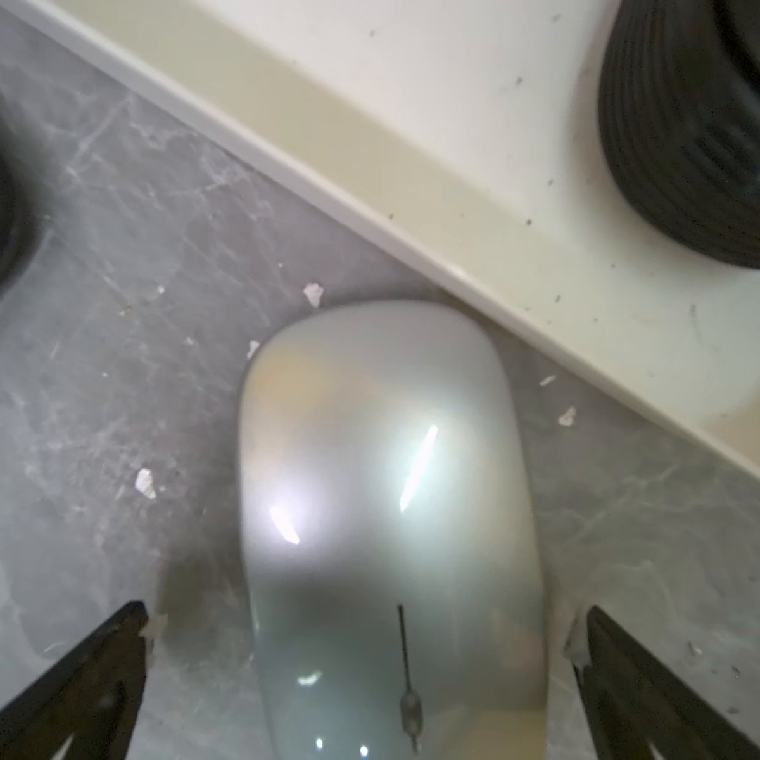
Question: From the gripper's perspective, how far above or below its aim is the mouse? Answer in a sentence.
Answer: Move 2.0 cm up.

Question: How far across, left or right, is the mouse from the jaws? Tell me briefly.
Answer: Just about 0.9 cm right.

